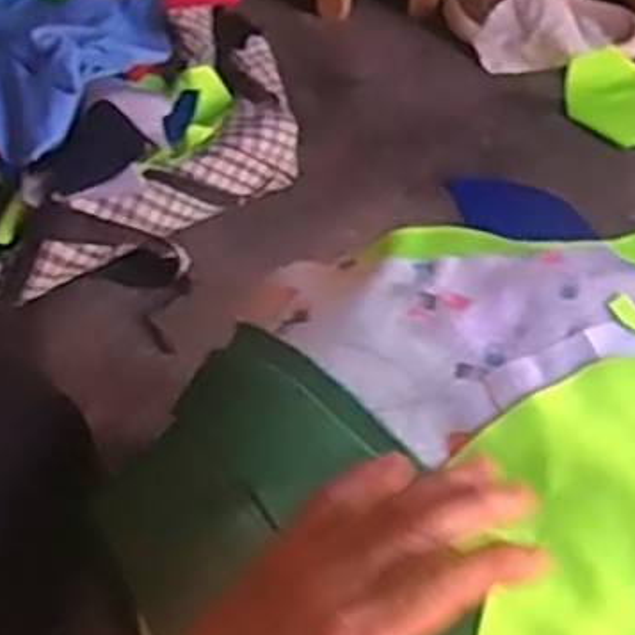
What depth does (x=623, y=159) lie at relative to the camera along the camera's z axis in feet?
3.760

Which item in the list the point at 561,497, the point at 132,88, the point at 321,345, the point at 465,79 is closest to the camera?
the point at 561,497

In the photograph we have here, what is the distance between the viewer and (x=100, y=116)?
3.304ft

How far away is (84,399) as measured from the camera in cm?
101.8

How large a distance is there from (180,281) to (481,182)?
14.17 inches

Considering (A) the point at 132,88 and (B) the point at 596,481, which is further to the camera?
(A) the point at 132,88

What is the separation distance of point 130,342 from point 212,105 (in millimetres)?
262

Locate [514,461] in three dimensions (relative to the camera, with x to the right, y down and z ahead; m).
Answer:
(0.089, 0.064, 0.475)

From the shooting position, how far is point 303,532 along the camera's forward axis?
16.13 inches

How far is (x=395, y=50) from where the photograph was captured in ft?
3.923

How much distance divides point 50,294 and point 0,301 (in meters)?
0.049

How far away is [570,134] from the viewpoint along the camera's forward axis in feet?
3.833

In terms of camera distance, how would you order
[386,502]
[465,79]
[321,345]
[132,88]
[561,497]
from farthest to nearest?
1. [465,79]
2. [132,88]
3. [321,345]
4. [561,497]
5. [386,502]

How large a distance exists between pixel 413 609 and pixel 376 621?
14mm

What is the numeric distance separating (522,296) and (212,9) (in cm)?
72.8

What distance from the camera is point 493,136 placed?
3.834 ft

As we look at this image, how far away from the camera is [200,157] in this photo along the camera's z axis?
3.405 ft

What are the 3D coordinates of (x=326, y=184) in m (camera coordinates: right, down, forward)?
(0.010, -0.147, 1.142)

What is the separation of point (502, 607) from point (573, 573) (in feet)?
0.118

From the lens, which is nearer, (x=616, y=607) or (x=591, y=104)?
(x=616, y=607)

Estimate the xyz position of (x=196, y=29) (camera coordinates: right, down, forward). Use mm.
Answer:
(-128, -305, 1089)

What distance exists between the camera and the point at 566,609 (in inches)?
17.11

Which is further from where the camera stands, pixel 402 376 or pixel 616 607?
pixel 402 376
